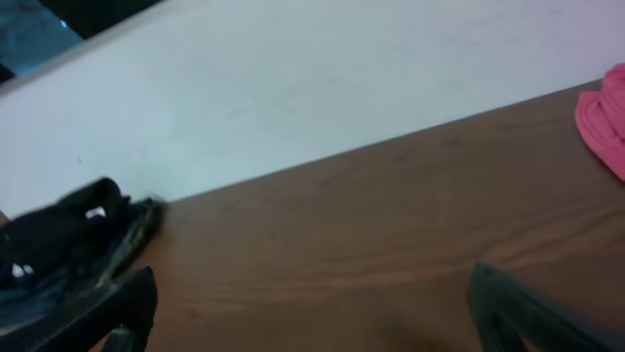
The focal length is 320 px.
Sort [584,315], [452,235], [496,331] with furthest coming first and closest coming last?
[452,235]
[584,315]
[496,331]

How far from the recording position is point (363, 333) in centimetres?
27.9

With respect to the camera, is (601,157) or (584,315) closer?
(584,315)

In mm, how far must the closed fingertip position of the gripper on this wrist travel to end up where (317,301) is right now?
253

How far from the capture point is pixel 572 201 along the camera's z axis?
313 millimetres

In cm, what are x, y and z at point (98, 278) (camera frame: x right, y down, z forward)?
(-33.7, 16.5, 50.0)

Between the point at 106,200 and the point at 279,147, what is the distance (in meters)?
0.341

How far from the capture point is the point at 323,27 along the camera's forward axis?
20.24 inches

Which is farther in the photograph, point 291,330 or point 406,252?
point 406,252

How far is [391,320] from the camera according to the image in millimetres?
280

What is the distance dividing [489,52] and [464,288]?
38.8 cm

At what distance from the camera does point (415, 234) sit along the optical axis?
0.359 meters

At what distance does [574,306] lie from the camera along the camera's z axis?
23.2 centimetres

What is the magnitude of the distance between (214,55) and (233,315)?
1.427 feet

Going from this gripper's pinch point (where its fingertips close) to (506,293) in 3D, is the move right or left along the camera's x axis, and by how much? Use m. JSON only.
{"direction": "right", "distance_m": 0.049}

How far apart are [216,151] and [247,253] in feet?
0.945

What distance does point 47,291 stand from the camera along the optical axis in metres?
0.476

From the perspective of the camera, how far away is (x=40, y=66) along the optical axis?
659mm

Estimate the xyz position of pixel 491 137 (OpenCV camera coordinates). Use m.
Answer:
(0.270, -0.055, 0.468)

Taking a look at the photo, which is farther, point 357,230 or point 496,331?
point 357,230

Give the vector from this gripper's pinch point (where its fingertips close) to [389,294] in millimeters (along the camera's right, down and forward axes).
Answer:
(76, 80, 208)

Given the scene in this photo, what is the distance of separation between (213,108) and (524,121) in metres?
0.532

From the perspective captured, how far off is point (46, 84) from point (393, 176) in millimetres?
719

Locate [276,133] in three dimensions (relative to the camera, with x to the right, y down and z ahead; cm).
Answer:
(-6.4, -8.0, 62.0)

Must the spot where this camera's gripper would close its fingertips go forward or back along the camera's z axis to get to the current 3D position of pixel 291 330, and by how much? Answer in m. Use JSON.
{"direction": "forward", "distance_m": 0.216}

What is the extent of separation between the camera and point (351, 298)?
12.45 inches

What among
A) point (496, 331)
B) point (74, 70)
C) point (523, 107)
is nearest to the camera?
point (496, 331)
